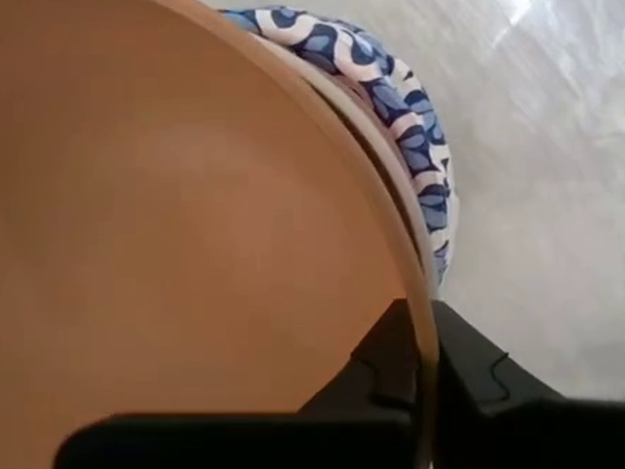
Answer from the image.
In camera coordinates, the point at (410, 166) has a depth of 19.3cm.
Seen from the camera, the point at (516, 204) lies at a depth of 22.7cm.
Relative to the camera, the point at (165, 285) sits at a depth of 14.5cm.
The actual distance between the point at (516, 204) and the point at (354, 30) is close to 11.8cm.
